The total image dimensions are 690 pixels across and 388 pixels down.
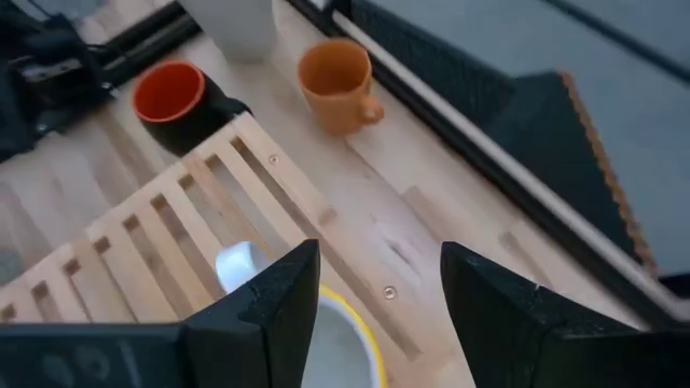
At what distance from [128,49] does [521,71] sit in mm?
1531

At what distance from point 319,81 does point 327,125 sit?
5.7 centimetres

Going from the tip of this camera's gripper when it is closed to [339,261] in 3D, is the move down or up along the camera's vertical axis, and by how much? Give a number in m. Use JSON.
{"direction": "down", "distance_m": 0.029}

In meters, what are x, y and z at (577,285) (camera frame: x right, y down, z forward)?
(0.263, 0.101, 0.394)

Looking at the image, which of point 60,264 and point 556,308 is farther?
point 60,264

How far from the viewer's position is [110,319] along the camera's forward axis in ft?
0.84

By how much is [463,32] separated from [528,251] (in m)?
1.53

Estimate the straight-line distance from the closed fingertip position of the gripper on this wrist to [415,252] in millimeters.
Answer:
326

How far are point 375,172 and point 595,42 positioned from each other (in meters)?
1.70

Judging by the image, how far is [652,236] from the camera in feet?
4.15

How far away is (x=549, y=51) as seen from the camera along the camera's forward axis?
1574mm

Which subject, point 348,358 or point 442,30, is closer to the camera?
point 348,358

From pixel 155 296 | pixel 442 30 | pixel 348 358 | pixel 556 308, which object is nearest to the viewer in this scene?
pixel 556 308

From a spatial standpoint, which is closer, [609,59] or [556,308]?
[556,308]

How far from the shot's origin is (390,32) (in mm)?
899

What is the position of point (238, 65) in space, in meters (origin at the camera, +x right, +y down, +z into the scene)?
(-0.168, -0.207, 0.548)

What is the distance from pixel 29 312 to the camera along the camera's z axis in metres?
0.26

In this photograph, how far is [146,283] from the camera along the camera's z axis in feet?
0.86

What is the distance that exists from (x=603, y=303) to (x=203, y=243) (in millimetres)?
421

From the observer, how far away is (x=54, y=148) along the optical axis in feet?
1.70

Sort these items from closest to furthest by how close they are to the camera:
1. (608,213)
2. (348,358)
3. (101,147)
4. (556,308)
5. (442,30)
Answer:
(556,308), (348,358), (101,147), (608,213), (442,30)

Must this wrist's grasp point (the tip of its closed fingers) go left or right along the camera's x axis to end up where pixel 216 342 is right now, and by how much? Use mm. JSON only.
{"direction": "left", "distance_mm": 27}

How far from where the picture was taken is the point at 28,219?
48.0cm

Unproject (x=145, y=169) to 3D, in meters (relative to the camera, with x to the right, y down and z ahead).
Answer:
(-0.284, -0.038, 0.492)

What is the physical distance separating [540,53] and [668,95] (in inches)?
21.10

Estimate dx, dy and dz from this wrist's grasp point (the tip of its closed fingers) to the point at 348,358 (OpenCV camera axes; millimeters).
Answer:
(-9, 45, 27)

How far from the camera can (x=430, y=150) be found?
47.0 centimetres
